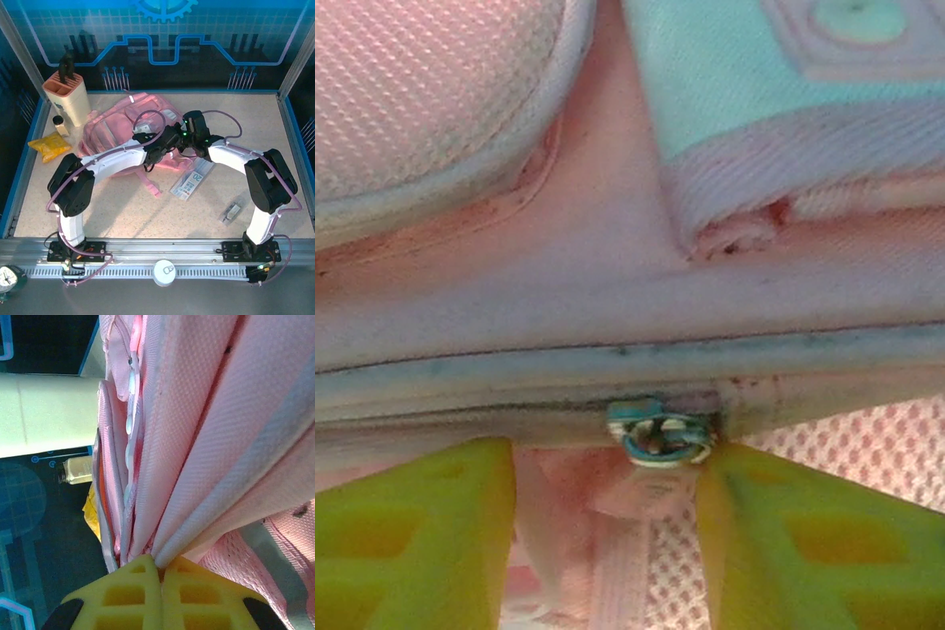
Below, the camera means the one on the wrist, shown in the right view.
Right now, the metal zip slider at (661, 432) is 1.5 centimetres from the gripper tips.
